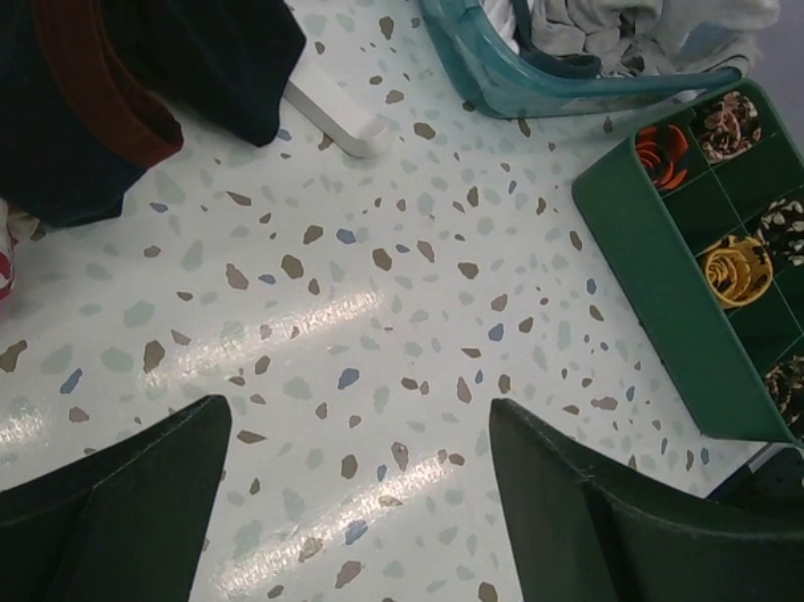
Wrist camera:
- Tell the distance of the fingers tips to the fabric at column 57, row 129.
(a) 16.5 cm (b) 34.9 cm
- a
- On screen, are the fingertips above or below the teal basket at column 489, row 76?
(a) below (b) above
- a
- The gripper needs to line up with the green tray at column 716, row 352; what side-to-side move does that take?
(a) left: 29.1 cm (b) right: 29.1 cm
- b
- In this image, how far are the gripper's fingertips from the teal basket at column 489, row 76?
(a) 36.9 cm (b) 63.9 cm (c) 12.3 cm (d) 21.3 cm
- a
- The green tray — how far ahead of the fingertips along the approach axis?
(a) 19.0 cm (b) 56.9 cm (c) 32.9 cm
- a
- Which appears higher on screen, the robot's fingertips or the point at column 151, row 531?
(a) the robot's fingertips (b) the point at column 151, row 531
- a
